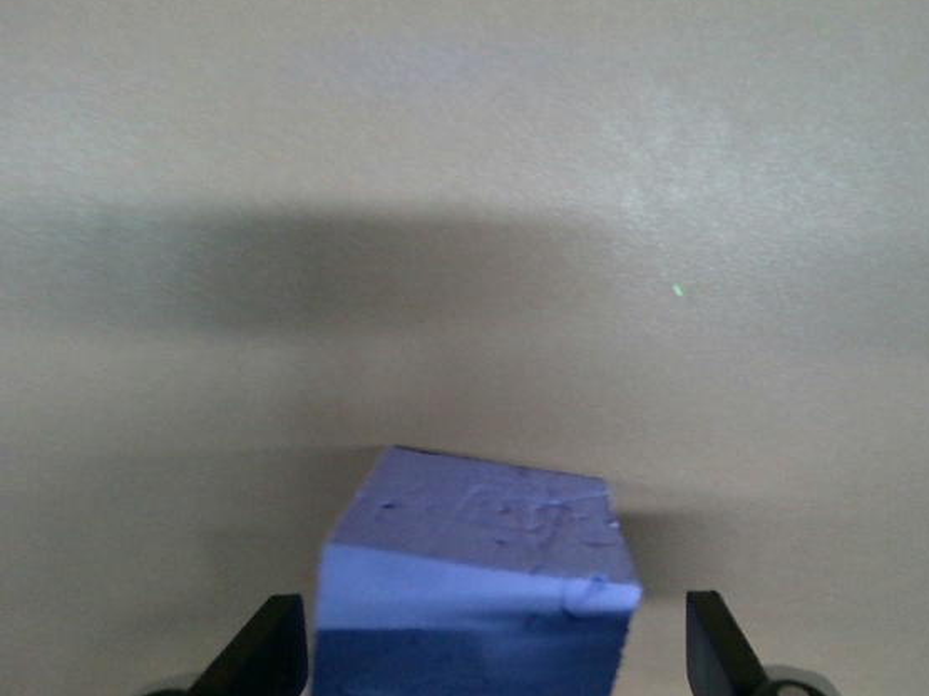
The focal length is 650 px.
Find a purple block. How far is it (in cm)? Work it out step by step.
Pixel: (477, 601)
Edge pixels: (319, 603), (627, 631)
Size in the image = sqrt((627 - 319)^2 + (631 - 603)^2) = 309 px
Physical size ≈ 5.9 cm
Distance from the camera = focal length * physical size / size in the image = 650 * 5.9 / 309 = 12.4 cm
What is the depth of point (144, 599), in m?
0.182
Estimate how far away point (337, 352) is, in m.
0.170
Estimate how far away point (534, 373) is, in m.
0.172
